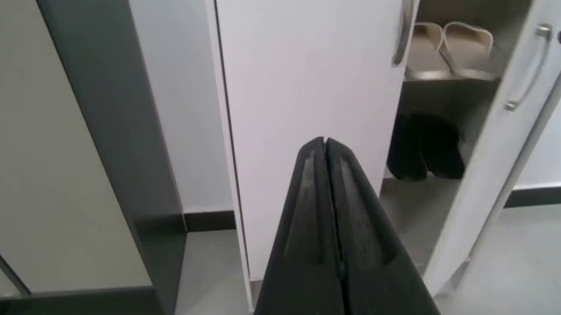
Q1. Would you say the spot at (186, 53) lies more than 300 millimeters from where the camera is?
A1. Yep.

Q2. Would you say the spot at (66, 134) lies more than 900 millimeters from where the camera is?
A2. Nope.

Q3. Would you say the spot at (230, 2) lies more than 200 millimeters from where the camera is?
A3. Yep.

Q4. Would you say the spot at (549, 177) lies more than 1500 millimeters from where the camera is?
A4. Nope.

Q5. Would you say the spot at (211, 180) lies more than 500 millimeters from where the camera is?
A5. Yep.

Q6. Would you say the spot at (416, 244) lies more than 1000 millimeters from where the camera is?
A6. Nope.

